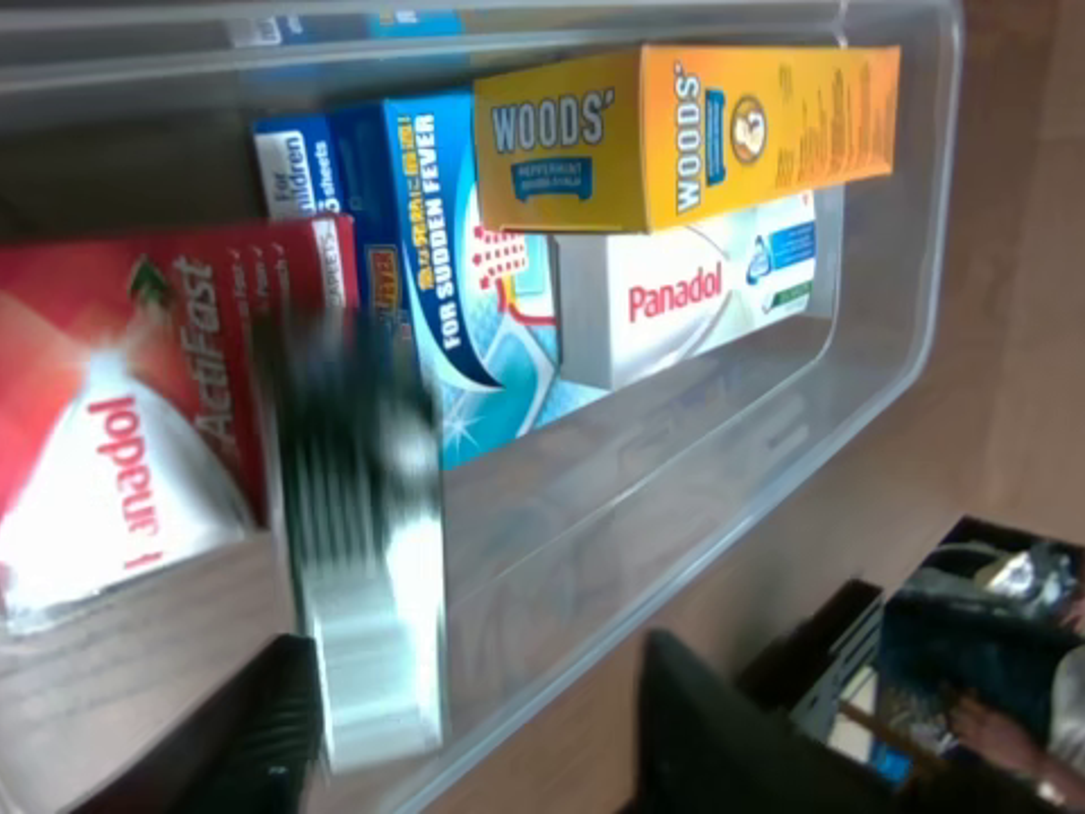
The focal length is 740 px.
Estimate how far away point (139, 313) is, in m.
0.14
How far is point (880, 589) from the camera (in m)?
0.57
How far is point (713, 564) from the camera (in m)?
0.41
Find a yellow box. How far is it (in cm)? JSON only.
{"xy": [656, 136], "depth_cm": 16.4}
